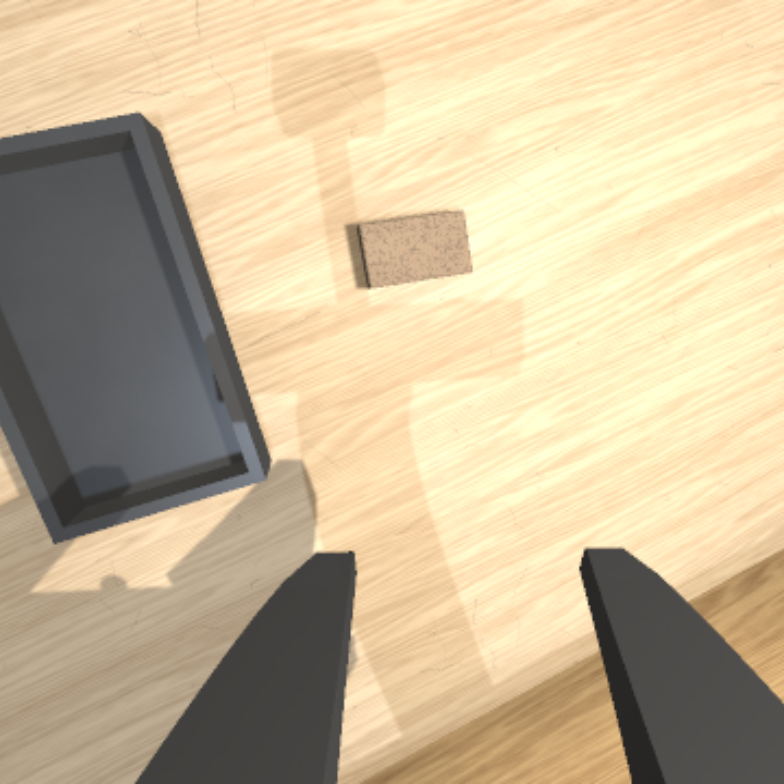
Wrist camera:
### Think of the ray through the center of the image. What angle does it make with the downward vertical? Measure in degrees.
12

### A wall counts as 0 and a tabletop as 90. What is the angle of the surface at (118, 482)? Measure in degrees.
89

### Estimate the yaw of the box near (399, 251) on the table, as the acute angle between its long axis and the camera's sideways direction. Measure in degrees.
10

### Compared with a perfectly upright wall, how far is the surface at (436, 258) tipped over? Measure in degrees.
90

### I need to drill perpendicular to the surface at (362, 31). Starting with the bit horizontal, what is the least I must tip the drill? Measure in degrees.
90

